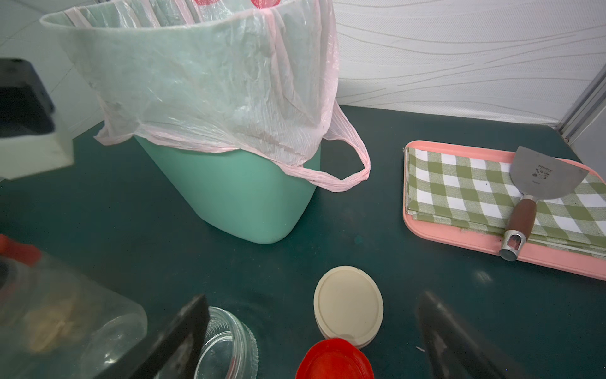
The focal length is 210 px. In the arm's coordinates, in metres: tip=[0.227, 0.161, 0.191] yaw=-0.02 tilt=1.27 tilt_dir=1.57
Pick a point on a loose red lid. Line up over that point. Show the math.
Loose red lid: at (334, 361)
Spot straight below the gripper: (323, 369)
Offset right in the picture ≈ 0.011 m
Offset up in the picture ≈ 0.006 m
Picture right, in the arm's axes = (cos(yaw), sin(yaw)) = (cos(-0.02), sin(-0.02)) = (1.000, -0.020)
Picture up, in the arm's axes = (-sin(yaw), cos(yaw)) = (0.020, 1.000)
Move = offset right × picture right + offset up × picture up = 0.011 × (1.000, -0.020) + 0.006 × (0.020, 1.000) = (0.011, 0.006) m
Target = tip + move = (0.227, 0.161) + (0.011, 0.006) = (0.238, 0.167) m
Distance to move = √(0.011² + 0.006²) = 0.013 m
Lined up to begin with (within 0.02 m)? 0.013 < 0.02, so yes
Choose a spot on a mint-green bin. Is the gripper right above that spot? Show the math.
Mint-green bin: at (236, 197)
Spot straight below the gripper: (323, 369)
Offset right in the picture ≈ -0.094 m
Offset up in the picture ≈ 0.134 m
Picture right, in the arm's axes = (cos(yaw), sin(yaw)) = (cos(-0.02), sin(-0.02)) = (1.000, -0.020)
Picture up, in the arm's axes = (-sin(yaw), cos(yaw)) = (0.020, 1.000)
Move = offset right × picture right + offset up × picture up = -0.094 × (1.000, -0.020) + 0.134 × (0.020, 1.000) = (-0.091, 0.136) m
Target = tip + move = (0.227, 0.161) + (-0.091, 0.136) = (0.136, 0.297) m
Distance to move = √((-0.091)² + 0.136²) = 0.164 m
Lined up (within 0.02 m)? 0.164 ≥ 0.02, so no
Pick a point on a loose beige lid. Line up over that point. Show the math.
Loose beige lid: at (348, 305)
Spot straight below the gripper: (323, 369)
Offset right in the picture ≈ 0.031 m
Offset up in the picture ≈ 0.055 m
Picture right, in the arm's axes = (cos(yaw), sin(yaw)) = (cos(-0.02), sin(-0.02)) = (1.000, -0.020)
Picture up, in the arm's axes = (-sin(yaw), cos(yaw)) = (0.020, 1.000)
Move = offset right × picture right + offset up × picture up = 0.031 × (1.000, -0.020) + 0.055 × (0.020, 1.000) = (0.032, 0.054) m
Target = tip + move = (0.227, 0.161) + (0.032, 0.054) = (0.259, 0.215) m
Distance to move = √(0.032² + 0.054²) = 0.063 m
Lined up to begin with (within 0.02 m)? 0.063 ≥ 0.02, so no
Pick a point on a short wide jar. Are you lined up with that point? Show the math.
Short wide jar: at (227, 347)
Spot straight below the gripper: (323, 369)
Offset right in the picture ≈ -0.108 m
Offset up in the picture ≈ 0.020 m
Picture right, in the arm's axes = (cos(yaw), sin(yaw)) = (cos(-0.02), sin(-0.02)) = (1.000, -0.020)
Picture up, in the arm's axes = (-sin(yaw), cos(yaw)) = (0.020, 1.000)
Move = offset right × picture right + offset up × picture up = -0.108 × (1.000, -0.020) + 0.020 × (0.020, 1.000) = (-0.108, 0.022) m
Target = tip + move = (0.227, 0.161) + (-0.108, 0.022) = (0.119, 0.183) m
Distance to move = √((-0.108)² + 0.022²) = 0.110 m
Lined up (within 0.02 m)? 0.110 ≥ 0.02, so no
